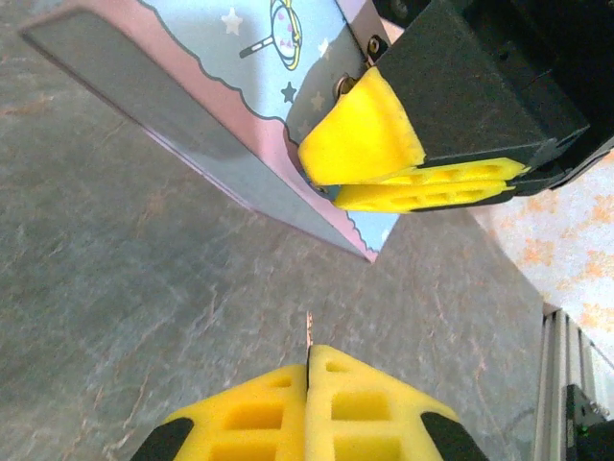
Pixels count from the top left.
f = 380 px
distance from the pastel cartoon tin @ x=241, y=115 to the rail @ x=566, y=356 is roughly 63.5cm
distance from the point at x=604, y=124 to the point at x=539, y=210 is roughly 63.6cm
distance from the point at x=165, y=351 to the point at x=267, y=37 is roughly 16.8cm
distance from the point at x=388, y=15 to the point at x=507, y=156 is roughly 10.9cm
